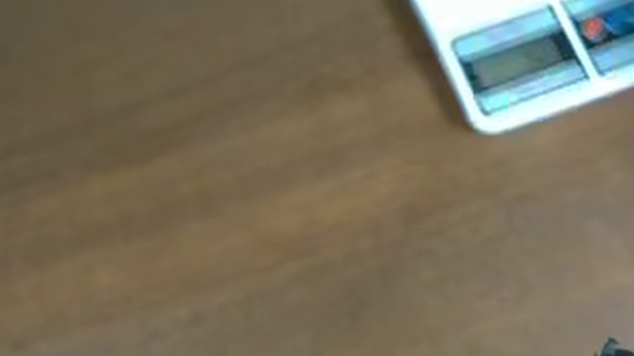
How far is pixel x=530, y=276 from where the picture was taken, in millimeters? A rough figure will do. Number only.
403
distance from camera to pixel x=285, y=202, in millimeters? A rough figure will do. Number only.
424
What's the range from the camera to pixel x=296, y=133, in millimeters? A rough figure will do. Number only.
439
